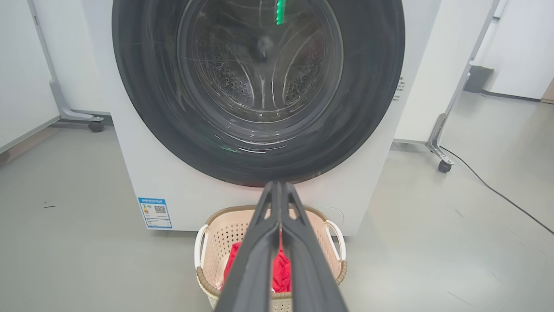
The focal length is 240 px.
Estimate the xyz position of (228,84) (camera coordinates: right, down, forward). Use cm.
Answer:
(-9.5, -14.0, 46.6)

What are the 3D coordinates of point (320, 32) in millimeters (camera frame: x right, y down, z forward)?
(76, -213, 409)

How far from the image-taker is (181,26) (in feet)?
1.288

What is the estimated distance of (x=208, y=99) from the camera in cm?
45.5

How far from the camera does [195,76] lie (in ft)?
1.432

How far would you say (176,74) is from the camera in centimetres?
42.0

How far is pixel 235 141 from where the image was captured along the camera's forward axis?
470 millimetres

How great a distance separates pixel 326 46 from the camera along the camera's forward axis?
0.413 metres

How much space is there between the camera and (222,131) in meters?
0.464

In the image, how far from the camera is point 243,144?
0.471m
